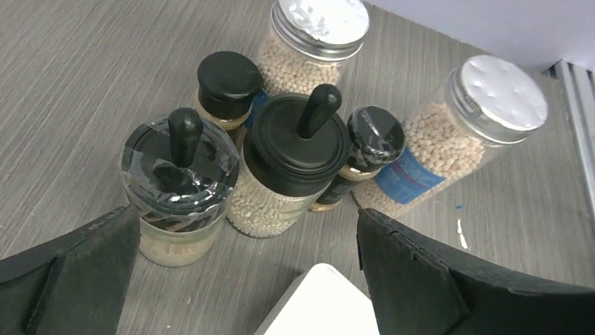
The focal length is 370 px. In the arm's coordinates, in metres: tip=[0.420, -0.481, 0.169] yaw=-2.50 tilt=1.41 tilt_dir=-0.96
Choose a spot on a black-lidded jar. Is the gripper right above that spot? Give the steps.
Black-lidded jar: at (180, 159)
Where the gripper would land: (213, 289)
Gap right in the picture ≈ -0.030 m
Gap up in the picture ≈ 0.035 m
Picture right, in the arm's axes = (cos(yaw), sin(yaw)) = (cos(-2.50), sin(-2.50)) = (-0.801, -0.598)
Picture up, in the arm's axes = (-sin(yaw), cos(yaw)) = (0.598, -0.801)
Move = gap right * picture right + gap up * picture up = -0.030 * (-0.801, -0.598) + 0.035 * (0.598, -0.801) = (0.045, -0.010) m
Goal = tip + move = (0.420, -0.481) + (0.045, -0.010) = (0.465, -0.491) m
Distance to move = sqrt(0.045^2 + (-0.010)^2) = 0.046 m
Lined up (within 0.02 m)? 0.046 >= 0.02, so no
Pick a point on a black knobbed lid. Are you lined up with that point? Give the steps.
Black knobbed lid: at (297, 145)
Where the gripper would land: (213, 289)
Gap right in the picture ≈ 0.034 m
Gap up in the picture ≈ 0.059 m
Picture right, in the arm's axes = (cos(yaw), sin(yaw)) = (cos(-2.50), sin(-2.50)) = (-0.801, -0.598)
Picture up, in the arm's axes = (-sin(yaw), cos(yaw)) = (0.598, -0.801)
Move = gap right * picture right + gap up * picture up = 0.034 * (-0.801, -0.598) + 0.059 * (0.598, -0.801) = (0.008, -0.068) m
Goal = tip + move = (0.420, -0.481) + (0.008, -0.068) = (0.428, -0.549) m
Distance to move = sqrt(0.008^2 + (-0.068)^2) = 0.068 m
Lined up (within 0.02 m)? 0.068 >= 0.02, so no
